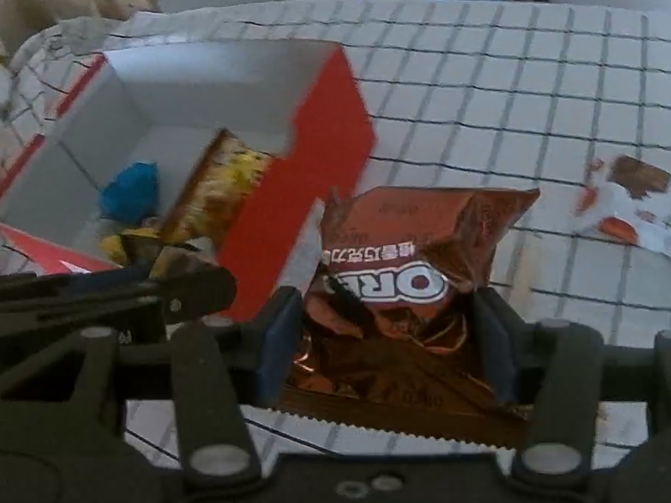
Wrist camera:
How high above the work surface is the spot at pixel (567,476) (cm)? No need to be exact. 27 centimetres
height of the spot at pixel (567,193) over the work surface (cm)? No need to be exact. 0 centimetres
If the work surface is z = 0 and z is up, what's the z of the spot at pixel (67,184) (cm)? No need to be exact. 4 centimetres
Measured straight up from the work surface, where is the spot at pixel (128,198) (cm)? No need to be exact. 4 centimetres
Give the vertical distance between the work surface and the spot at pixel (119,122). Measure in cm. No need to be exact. 4 centimetres
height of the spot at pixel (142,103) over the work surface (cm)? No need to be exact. 3 centimetres
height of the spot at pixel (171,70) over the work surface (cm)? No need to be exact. 8 centimetres
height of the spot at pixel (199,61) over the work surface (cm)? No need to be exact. 9 centimetres
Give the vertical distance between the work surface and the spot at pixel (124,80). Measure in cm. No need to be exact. 7 centimetres
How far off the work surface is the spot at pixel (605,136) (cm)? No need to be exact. 0 centimetres
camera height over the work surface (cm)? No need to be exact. 33 centimetres
